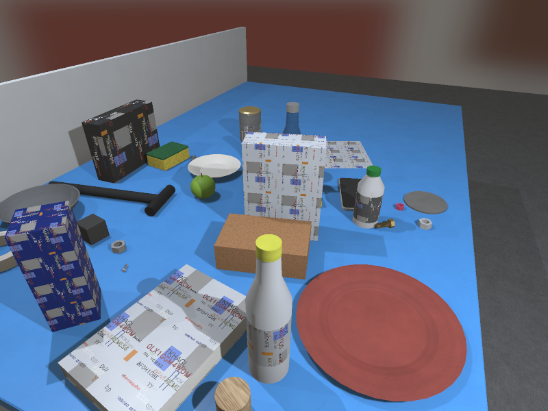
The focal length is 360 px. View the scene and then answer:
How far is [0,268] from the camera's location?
68.5cm

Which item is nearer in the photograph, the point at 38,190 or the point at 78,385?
the point at 78,385

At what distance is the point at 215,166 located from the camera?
106.6 centimetres

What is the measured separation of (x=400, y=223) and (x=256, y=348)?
507mm

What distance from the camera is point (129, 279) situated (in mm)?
675

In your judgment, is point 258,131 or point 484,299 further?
point 484,299

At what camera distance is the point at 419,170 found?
1.06 metres

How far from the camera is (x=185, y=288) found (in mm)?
611

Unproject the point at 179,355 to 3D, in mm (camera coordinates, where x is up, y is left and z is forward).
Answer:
(-212, 134, 502)

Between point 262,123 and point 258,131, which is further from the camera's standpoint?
point 262,123

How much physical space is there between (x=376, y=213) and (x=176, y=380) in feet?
1.74

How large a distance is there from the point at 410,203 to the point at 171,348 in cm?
66.1

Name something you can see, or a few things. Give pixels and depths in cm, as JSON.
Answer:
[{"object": "sponge", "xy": [168, 155], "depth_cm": 104.2}, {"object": "box", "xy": [55, 264], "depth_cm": 51.5}, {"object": "block", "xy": [93, 229], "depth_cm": 74.8}, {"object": "hammer", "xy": [128, 195], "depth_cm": 89.2}]

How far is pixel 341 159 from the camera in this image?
1.13 m

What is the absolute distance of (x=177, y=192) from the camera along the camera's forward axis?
0.94 metres

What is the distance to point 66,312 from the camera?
0.56 metres

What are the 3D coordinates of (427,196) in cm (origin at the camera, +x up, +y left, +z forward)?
(2.2, -40.1, 92.9)

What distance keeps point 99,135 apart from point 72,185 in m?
0.15
